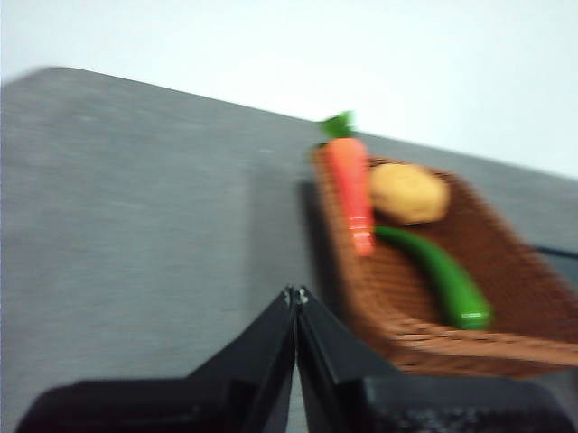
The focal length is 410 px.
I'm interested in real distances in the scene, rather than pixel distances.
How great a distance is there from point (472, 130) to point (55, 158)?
0.716 m

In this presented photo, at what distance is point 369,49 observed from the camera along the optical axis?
2.290 ft

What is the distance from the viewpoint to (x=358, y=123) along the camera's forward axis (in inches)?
30.36

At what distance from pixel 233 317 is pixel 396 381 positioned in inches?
9.67

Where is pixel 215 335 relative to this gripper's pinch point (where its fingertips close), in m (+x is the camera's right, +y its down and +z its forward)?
(-0.055, 0.049, 0.151)

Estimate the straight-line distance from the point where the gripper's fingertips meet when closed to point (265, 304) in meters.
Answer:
0.193

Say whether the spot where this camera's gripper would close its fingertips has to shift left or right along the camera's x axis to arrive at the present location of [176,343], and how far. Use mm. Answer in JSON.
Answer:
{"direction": "left", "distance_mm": 77}

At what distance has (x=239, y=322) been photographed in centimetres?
28.9

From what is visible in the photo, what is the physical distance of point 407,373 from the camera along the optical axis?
273 millimetres

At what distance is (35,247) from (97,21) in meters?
0.478

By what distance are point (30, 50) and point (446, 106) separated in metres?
0.710

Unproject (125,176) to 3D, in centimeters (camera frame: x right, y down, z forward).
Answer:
(-17.1, -4.1, 41.5)

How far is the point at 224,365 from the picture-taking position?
8.3 cm

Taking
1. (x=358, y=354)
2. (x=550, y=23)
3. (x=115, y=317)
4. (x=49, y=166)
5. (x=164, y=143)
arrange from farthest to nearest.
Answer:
(x=550, y=23) > (x=164, y=143) > (x=49, y=166) > (x=115, y=317) > (x=358, y=354)

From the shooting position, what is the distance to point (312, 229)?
0.423 metres

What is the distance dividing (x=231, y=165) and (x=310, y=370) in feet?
1.398

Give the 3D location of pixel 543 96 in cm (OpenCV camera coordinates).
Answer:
(46.9, -22.8, 78.1)

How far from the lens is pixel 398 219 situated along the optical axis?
1.463ft

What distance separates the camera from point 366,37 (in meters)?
0.687

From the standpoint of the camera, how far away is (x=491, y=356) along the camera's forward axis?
241mm

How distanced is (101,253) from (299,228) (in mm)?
184

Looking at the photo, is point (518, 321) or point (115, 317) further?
point (518, 321)

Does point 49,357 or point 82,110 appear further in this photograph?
point 82,110

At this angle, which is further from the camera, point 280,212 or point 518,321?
point 280,212

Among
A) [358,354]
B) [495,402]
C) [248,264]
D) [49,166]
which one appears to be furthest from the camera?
[49,166]

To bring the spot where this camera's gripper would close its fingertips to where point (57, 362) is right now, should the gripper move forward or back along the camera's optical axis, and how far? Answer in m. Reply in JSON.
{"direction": "forward", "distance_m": 0.106}

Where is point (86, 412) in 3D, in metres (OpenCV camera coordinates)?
(-0.026, 0.025, 0.052)
